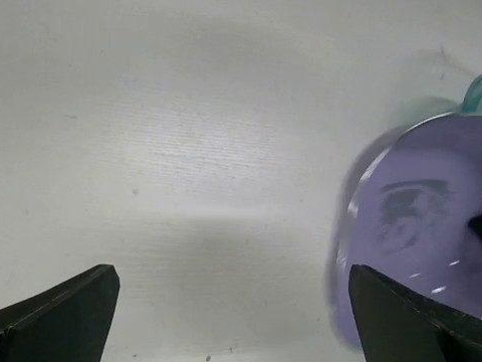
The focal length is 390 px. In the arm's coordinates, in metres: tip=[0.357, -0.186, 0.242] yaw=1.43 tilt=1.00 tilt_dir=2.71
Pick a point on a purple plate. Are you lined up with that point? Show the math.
Purple plate: at (455, 169)
Spot straight below the gripper: (140, 259)
Offset right in the image ≈ 0.174 m
Offset up in the image ≈ 0.061 m
Image right, in the arm's axes = (cos(yaw), sin(yaw)) = (cos(1.43), sin(1.43)) = (0.140, 0.990)
Image up, in the arm's axes = (-sin(yaw), cos(yaw)) = (-0.990, 0.140)
Move = offset right * image right + offset up * image up = 0.174 * (0.140, 0.990) + 0.061 * (-0.990, 0.140) = (-0.036, 0.181) m
Goal = tip + move = (0.357, -0.186) + (-0.036, 0.181) = (0.321, -0.005) m
Distance to move = sqrt((-0.036)^2 + 0.181^2) = 0.185 m
Lined up (within 0.02 m)? 0.185 >= 0.02, so no
